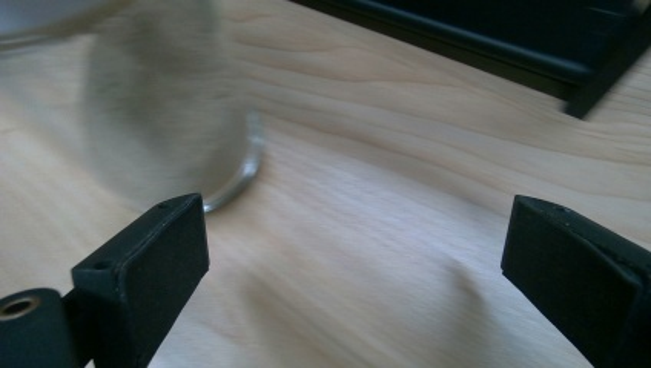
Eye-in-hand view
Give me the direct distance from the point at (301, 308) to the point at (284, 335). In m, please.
0.009 m
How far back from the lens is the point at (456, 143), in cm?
13.5 cm
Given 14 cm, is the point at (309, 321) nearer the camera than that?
yes
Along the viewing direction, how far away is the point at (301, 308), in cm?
10.8 cm
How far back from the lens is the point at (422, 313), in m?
0.106 m
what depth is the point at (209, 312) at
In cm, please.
10.9 cm
